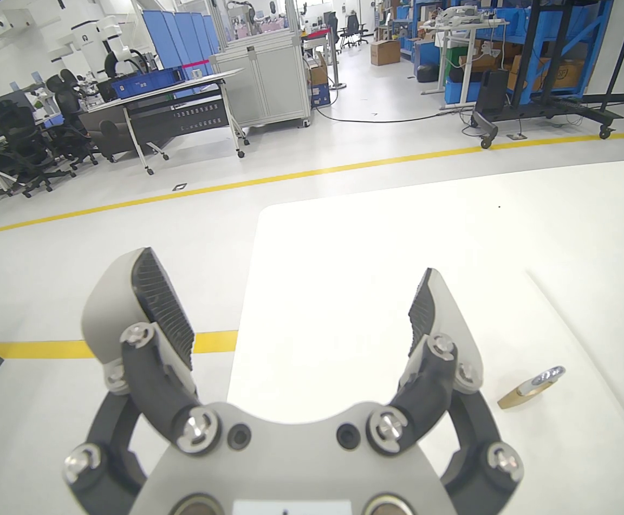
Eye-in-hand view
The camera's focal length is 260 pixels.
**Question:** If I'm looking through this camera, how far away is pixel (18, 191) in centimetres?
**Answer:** Approximately 346 cm.

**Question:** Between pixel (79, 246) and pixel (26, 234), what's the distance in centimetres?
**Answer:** Approximately 105 cm.

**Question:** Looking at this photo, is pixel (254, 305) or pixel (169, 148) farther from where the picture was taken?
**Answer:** Pixel (169, 148).

